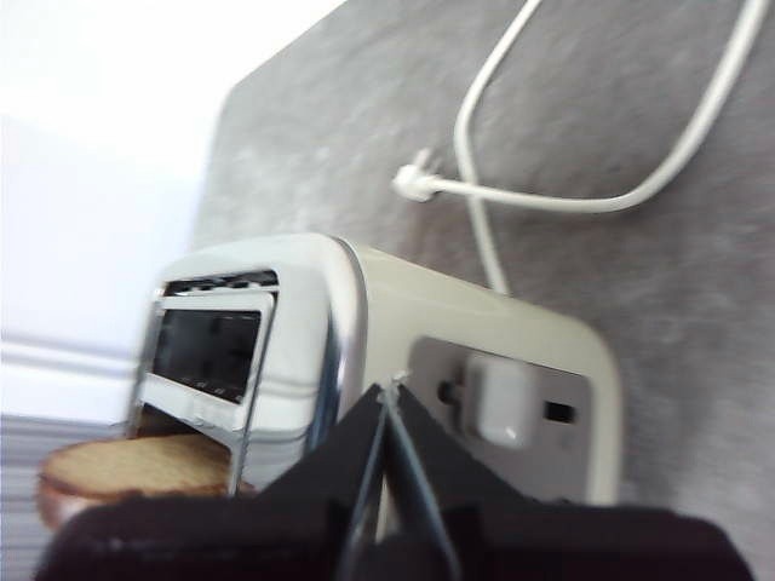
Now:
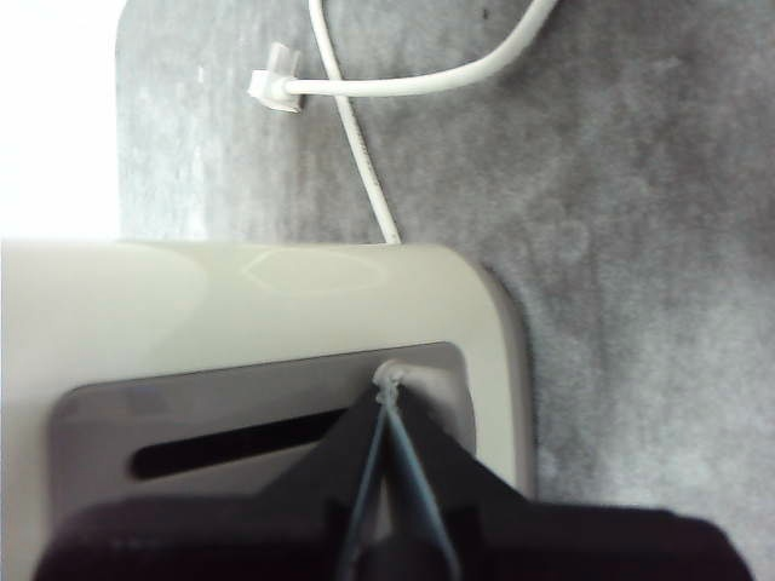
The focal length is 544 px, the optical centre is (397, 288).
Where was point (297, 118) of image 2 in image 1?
[424, 205]
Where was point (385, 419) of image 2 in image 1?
on the gripper
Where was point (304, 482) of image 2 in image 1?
on the gripper
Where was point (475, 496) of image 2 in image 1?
on the gripper
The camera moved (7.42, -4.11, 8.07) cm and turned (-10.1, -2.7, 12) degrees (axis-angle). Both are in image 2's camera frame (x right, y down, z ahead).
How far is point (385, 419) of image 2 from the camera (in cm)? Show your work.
Match in image 1: it moves with the camera, so can't triangulate
Depth: about 11.2 cm
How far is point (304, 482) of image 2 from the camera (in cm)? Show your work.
Match in image 1: it moves with the camera, so can't triangulate
Depth: about 8.4 cm
